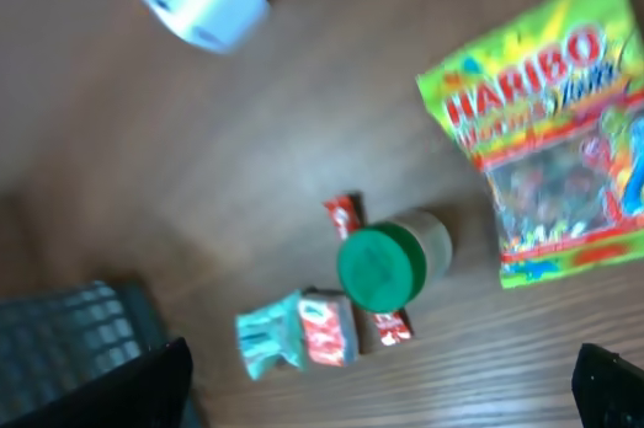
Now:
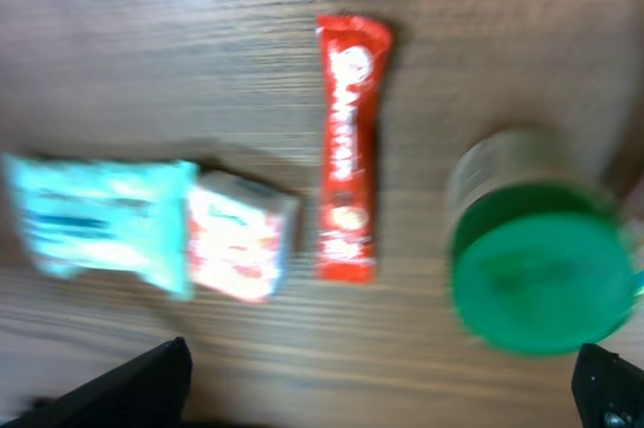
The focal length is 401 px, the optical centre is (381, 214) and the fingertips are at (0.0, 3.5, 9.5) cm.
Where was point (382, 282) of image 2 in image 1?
[416, 339]
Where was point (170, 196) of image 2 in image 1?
[291, 309]
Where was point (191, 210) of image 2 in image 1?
[300, 314]
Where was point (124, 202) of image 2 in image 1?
[275, 320]
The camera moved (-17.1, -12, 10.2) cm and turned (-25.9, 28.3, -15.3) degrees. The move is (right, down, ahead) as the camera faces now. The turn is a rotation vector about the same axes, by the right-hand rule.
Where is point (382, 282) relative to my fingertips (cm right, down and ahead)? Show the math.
Match in image 1: (416, 339)
Lens distortion: small
Without the rotation = (416, 339) rotated by (25.9, -28.3, 15.3) degrees = (197, 131)
Parallax in x = 197 − 382 = -185 px
Pixels from centre = 197 − 381 = -184 px
Depth = (focal length × move right − pixels from centre × move ahead) / parallax = (401 × (-17.1) − (-184) × 10.2) / (-185) = (-6857.1 − (-1876.8)) / (-185) = -4980.3 / (-185) = 26.9 cm
Right of the camera = (x − centre x) × depth / focal length = (382 − 381) × 26.9 / 401 = 0.1 cm
Down from the camera = (y − centre y) × depth / focal length = (282 − 214) × 26.9 / 401 = 4.6 cm
From the fingertips = (right, down, depth) − fingertips = (0.1, 4.6, 26.9) − (0.0, 3.5, 9.5) = (0.1, 1.1, 17.4) cm
Would closing now pinch that exact spot? no
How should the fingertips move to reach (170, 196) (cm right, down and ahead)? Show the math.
Match in image 1: (291, 309)
Lens distortion: small
Without the rotation = (291, 309) rotated by (25.9, -28.3, 15.3) degrees = (26, 53)
Parallax in x = 26 − 170 = -144 px
Pixels from centre = 26 − 381 = -355 px
Depth = (focal length × move right − pixels from centre × move ahead) / parallax = (401 × (-17.1) − (-355) × 10.2) / (-144) = (-6857.1 − (-3621)) / (-144) = -3236.1 / (-144) = 22.5 cm
Right of the camera ≈ -12.0 cm
Down from the camera ≈ -1.1 cm
From the fingertips = (right, down, depth) − fingertips = (-12.0, -1.1, 22.5) − (0.0, 3.5, 9.5) = (-12.0, -4.6, 13.0) cm
Would closing now pinch that exact spot? no
